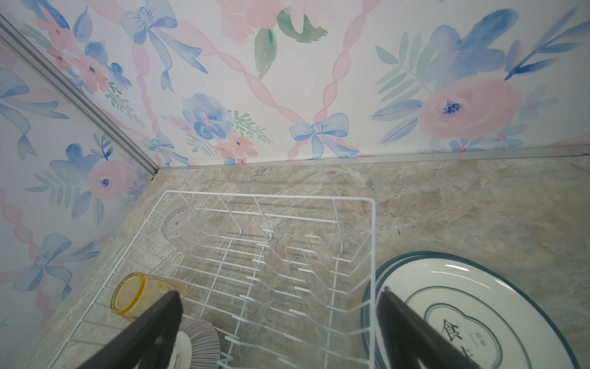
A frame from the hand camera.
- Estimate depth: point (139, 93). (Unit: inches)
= 22.4
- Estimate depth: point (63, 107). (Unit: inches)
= 24.1
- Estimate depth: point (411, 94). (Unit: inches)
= 15.1
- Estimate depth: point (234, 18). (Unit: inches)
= 14.7
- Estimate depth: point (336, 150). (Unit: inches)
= 20.7
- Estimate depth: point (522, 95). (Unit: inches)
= 13.3
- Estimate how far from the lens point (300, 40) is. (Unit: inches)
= 14.5
